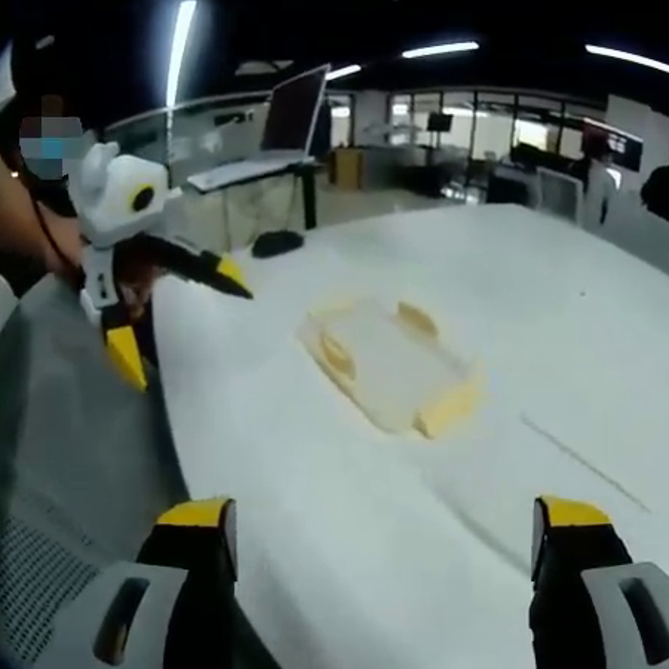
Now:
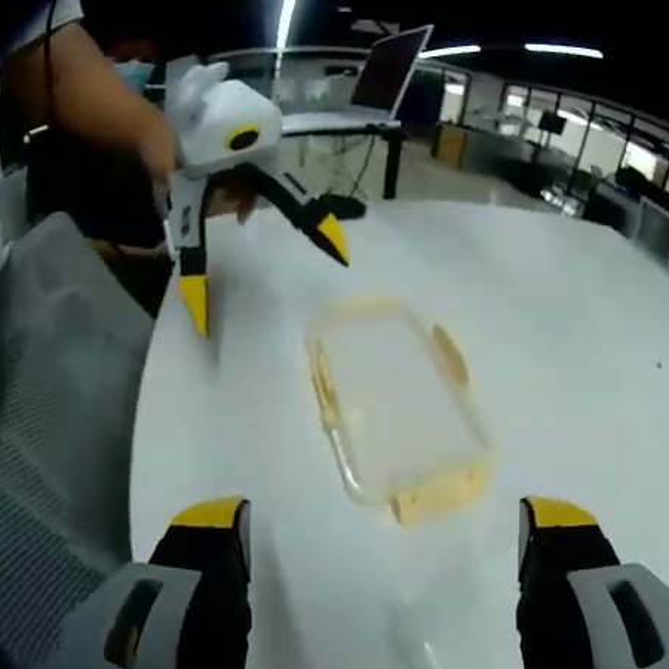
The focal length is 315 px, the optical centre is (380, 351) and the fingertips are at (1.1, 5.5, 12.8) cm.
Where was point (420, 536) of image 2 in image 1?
[446, 441]
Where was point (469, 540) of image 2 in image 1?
[483, 434]
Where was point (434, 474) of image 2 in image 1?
[438, 399]
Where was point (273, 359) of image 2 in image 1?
[276, 360]
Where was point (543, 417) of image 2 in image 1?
[502, 344]
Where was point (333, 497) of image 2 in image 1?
[365, 435]
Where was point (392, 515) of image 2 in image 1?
[420, 434]
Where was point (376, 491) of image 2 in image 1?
[401, 422]
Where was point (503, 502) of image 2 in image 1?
[497, 403]
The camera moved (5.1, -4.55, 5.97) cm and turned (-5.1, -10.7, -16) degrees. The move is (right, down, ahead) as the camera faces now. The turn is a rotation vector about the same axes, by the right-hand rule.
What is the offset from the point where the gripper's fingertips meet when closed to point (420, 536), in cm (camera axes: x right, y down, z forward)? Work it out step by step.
In image 1: (446, 441)
Lens distortion: too large to triangulate
Estimated depth ≈ 16.6 cm
Right of the camera ≈ 2.4 cm
Down from the camera ≈ 11.2 cm
From the fingertips = (right, down, depth) - fingertips = (2.4, 11.2, 16.6) - (1.1, 5.5, 12.8) = (1.3, 5.7, 3.8) cm
Would the fingertips close on that exact spot? no
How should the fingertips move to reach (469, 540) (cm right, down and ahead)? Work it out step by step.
In image 1: (483, 434)
Lens distortion: too large to triangulate
Estimated depth ≈ 16.5 cm
Right of the camera ≈ 5.5 cm
Down from the camera ≈ 11.8 cm
From the fingertips = (right, down, depth) - fingertips = (5.5, 11.8, 16.5) - (1.1, 5.5, 12.8) = (4.4, 6.3, 3.7) cm
Would the fingertips close on that exact spot? no
